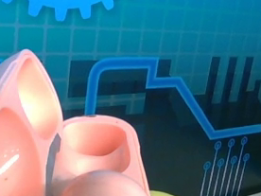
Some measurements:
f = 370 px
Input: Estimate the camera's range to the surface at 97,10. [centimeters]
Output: 48.3 centimeters
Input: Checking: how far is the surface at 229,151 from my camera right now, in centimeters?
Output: 74.2 centimeters
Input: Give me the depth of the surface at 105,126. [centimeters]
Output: 9.7 centimeters
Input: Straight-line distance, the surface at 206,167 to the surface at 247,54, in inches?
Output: 8.7 inches
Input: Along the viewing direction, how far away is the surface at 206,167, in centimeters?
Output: 71.8 centimeters
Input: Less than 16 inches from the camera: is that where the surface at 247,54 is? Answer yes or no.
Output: No
